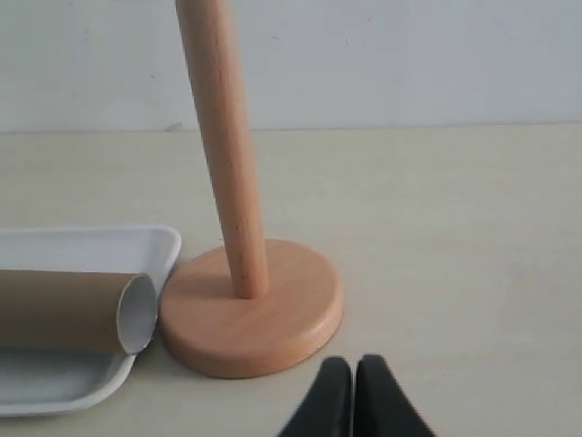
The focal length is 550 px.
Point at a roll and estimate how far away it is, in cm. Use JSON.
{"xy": [62, 311], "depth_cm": 32.9}
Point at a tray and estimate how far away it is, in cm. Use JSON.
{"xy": [40, 383], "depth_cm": 34.8}
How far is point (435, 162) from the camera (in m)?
0.594
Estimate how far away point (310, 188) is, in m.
0.554
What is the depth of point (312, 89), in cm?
64.3
